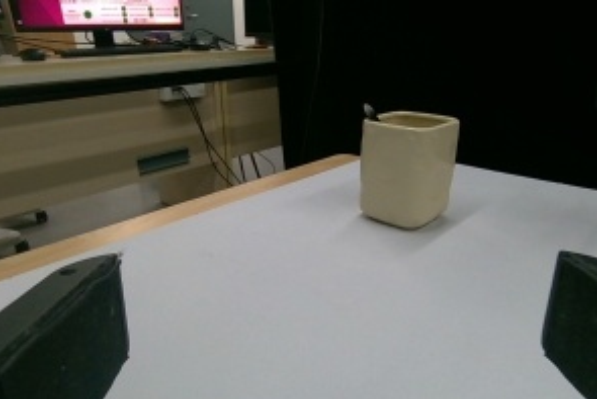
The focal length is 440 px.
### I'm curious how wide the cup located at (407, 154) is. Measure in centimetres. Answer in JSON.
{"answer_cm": 9.7}

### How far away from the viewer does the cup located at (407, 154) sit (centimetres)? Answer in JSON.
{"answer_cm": 42.9}

